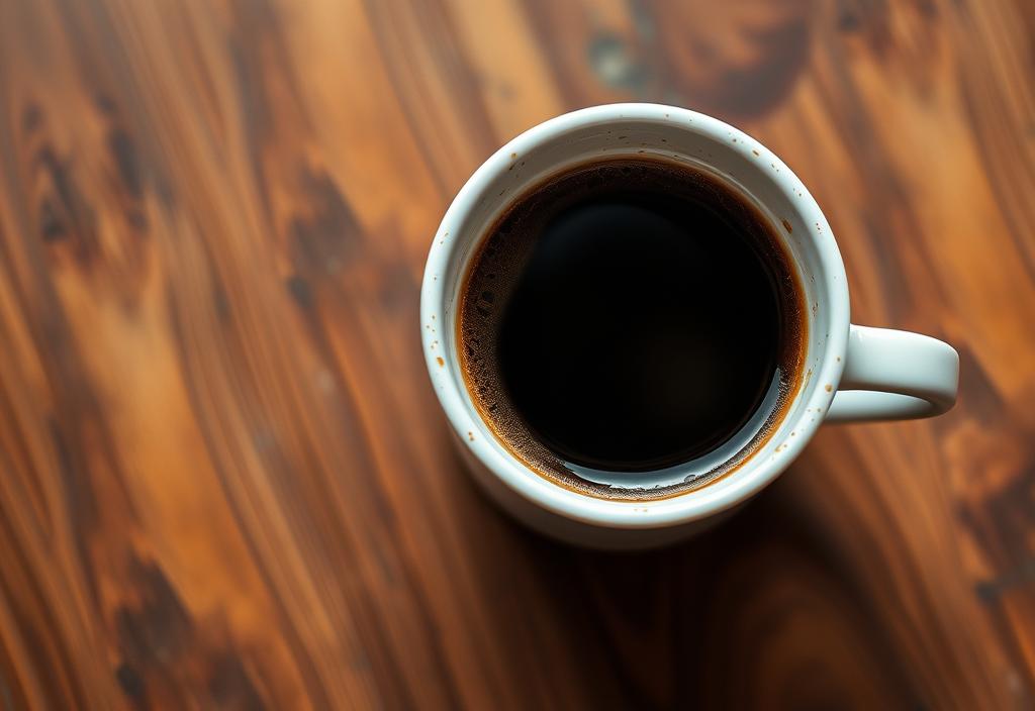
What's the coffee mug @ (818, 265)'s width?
roughly 8.7 centimeters
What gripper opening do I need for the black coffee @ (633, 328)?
Around 7.7 centimeters across.
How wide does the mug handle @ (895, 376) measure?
Something like 2.4 centimeters.
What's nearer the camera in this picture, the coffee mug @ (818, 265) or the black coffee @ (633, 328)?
The coffee mug is closer to the camera.
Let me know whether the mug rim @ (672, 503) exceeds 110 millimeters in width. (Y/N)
N
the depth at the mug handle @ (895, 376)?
The depth is 27.5 centimeters.
